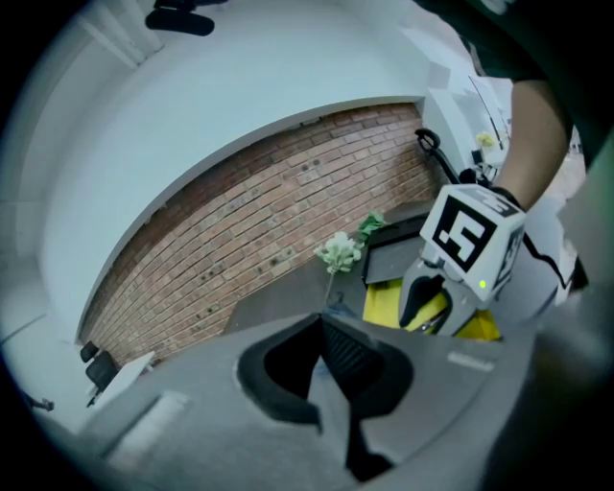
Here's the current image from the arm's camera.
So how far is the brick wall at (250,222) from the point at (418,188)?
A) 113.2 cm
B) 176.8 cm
A
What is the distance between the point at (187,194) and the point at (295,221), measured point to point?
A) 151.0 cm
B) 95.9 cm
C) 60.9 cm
C
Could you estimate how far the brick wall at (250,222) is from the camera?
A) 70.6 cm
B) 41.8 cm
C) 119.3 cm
A
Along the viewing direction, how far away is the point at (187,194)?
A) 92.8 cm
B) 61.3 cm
B
